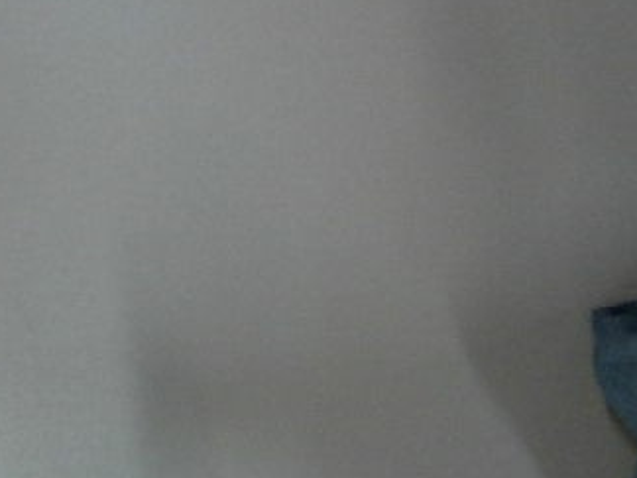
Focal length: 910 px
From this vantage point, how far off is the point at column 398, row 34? Looks like 24.1 centimetres.
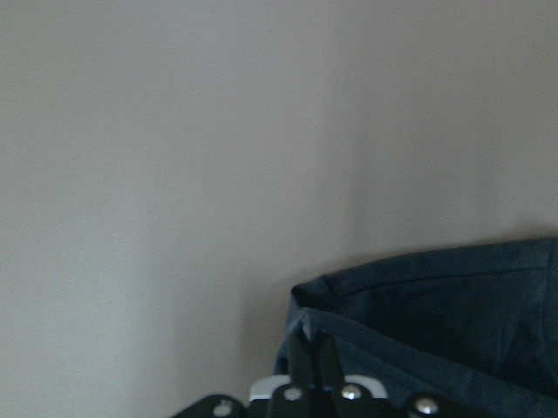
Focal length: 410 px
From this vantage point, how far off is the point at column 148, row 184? Looks like 21.8 centimetres.
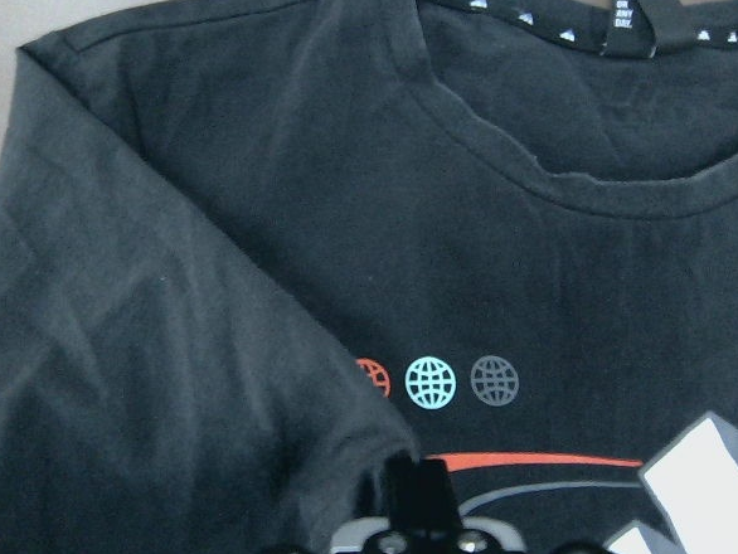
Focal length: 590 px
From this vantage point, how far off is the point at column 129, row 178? Looks like 23.4 centimetres.
